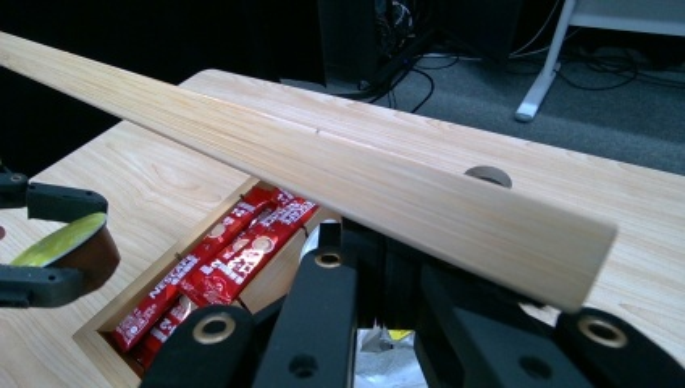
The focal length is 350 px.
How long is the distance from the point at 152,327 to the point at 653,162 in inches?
60.39

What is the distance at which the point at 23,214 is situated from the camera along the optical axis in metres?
0.441

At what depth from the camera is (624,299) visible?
27.0cm

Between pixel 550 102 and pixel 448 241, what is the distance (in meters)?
1.711

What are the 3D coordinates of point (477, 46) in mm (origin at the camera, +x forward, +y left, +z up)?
(1582, -619, 676)

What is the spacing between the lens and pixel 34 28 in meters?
0.858

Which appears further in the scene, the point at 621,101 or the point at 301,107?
the point at 621,101

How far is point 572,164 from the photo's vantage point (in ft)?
1.225

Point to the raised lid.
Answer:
(364,172)

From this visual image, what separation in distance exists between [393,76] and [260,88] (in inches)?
51.54

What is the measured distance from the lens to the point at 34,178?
48.6 centimetres

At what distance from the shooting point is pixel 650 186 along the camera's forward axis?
1.119 ft

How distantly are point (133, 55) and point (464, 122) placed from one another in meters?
1.227

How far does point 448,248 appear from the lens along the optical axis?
0.060m

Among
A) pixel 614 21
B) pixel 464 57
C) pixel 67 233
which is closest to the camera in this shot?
pixel 67 233

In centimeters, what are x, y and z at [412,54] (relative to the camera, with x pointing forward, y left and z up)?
(179.0, -36.8, 72.2)

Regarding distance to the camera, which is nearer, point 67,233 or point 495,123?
point 67,233

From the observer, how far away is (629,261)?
11.48 inches
